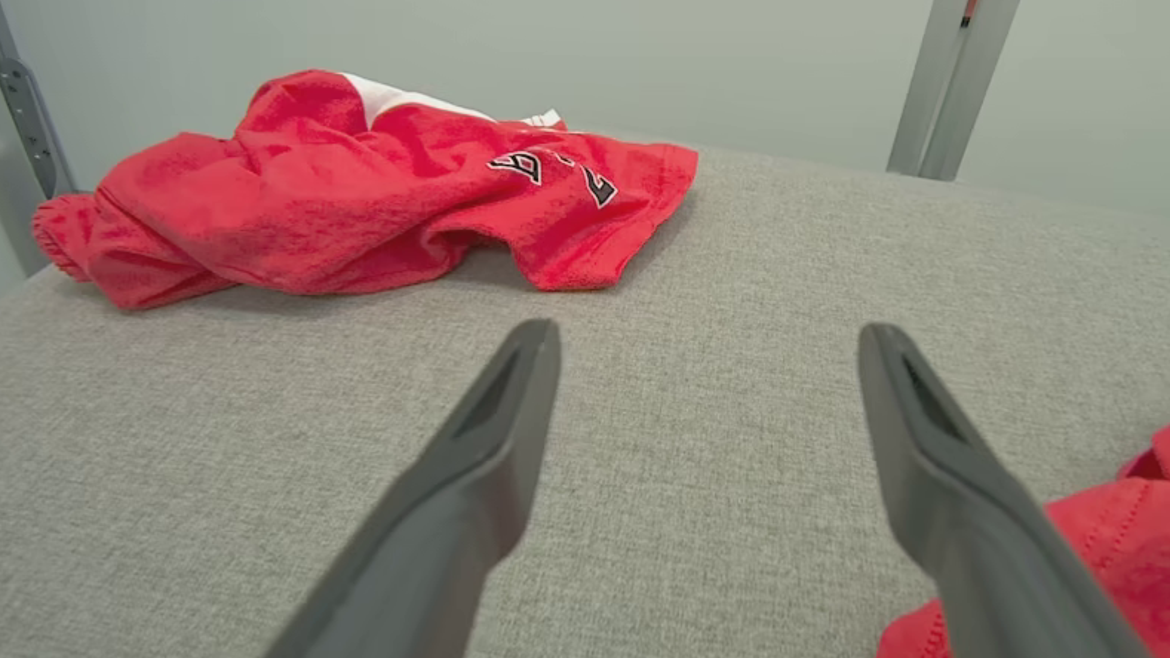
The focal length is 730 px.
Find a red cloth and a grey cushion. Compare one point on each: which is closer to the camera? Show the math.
Red cloth: at (248, 202), depth ≈ 26.4 cm
Grey cushion: at (37, 547), depth ≈ 19.1 cm
Compare the depths: 19.1 < 26.4
Closer: grey cushion
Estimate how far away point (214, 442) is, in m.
0.224
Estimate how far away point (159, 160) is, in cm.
28.1
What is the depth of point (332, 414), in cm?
23.6
